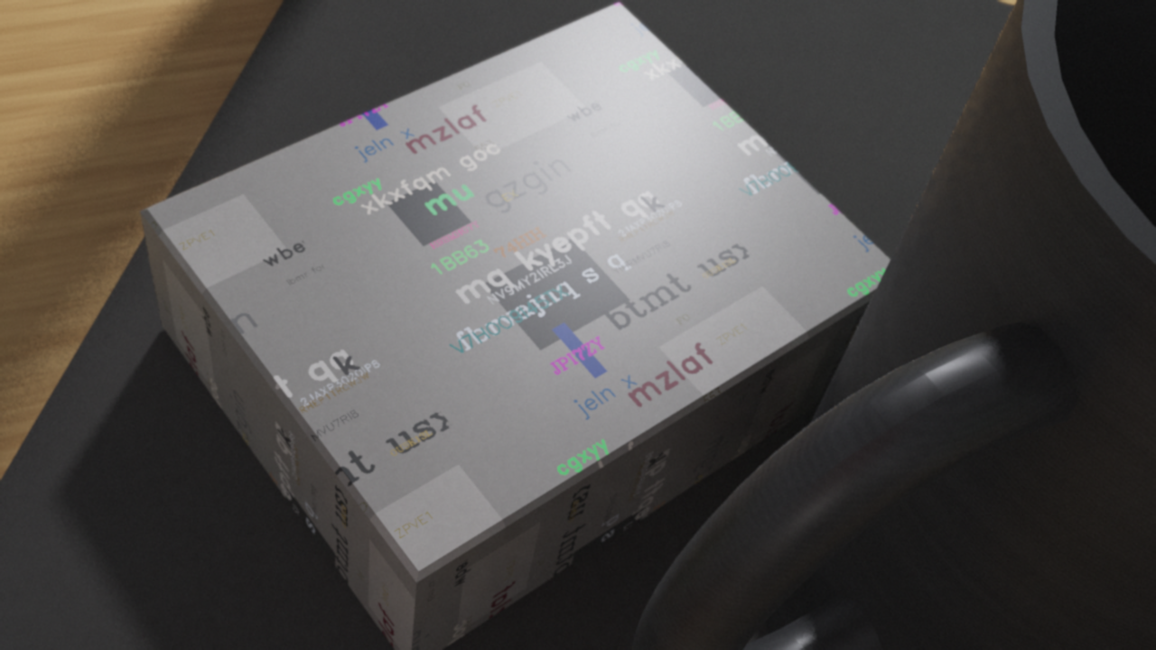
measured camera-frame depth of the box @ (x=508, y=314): 0.191 m
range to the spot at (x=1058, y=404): 0.122 m
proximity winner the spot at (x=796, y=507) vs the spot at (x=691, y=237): the spot at (x=796, y=507)
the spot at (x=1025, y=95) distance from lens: 0.122 m
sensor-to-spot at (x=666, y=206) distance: 0.206 m
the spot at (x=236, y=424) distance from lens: 0.206 m
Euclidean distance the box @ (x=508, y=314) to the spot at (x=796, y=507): 0.081 m
